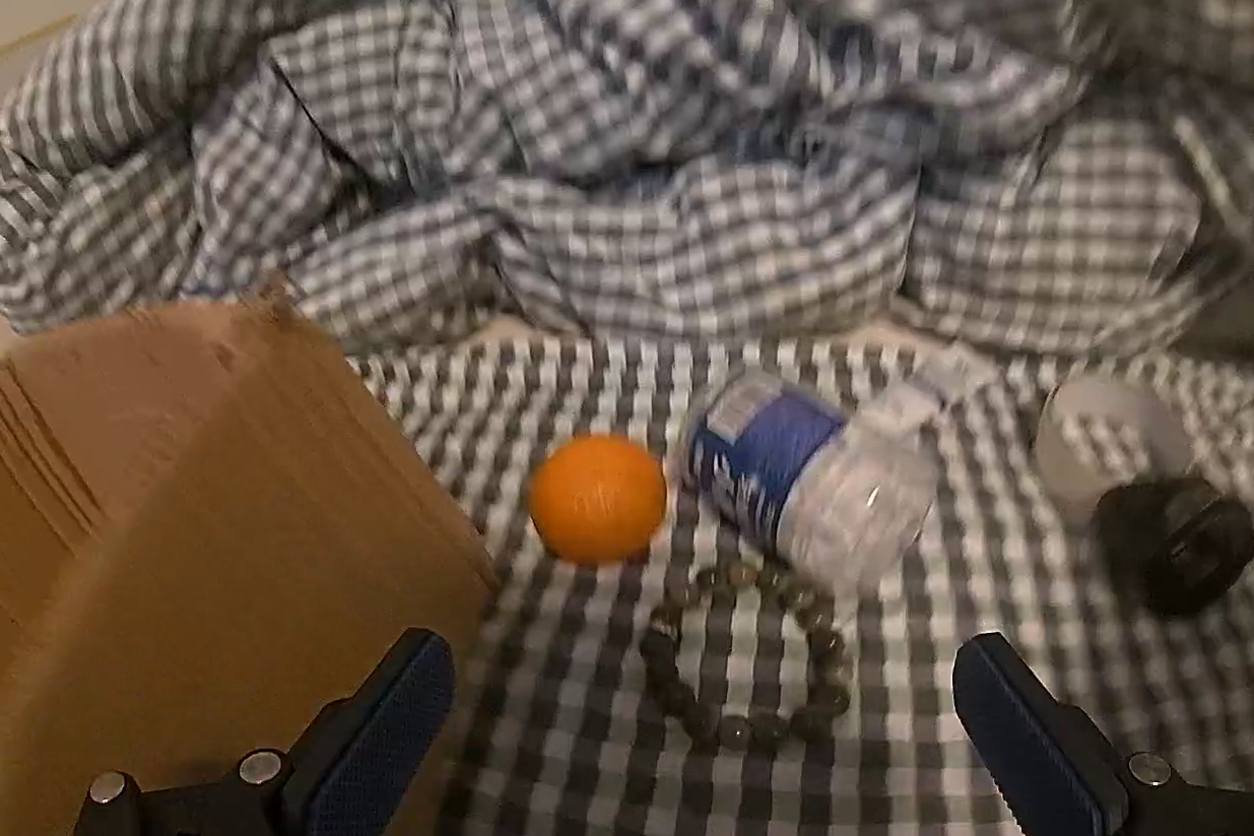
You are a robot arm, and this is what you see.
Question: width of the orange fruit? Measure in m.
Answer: 0.056 meters.

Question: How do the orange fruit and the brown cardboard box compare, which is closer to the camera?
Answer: The brown cardboard box.

